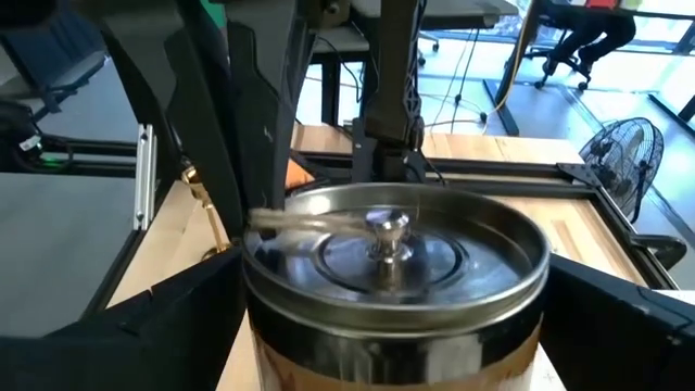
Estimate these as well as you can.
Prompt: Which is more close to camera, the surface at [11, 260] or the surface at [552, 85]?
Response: The surface at [11, 260], it seems.

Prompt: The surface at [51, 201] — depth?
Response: About 1.6 meters from the camera.

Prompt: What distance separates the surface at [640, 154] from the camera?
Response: About 1.5 meters from the camera.

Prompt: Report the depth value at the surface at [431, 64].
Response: The depth is 3.0 meters.

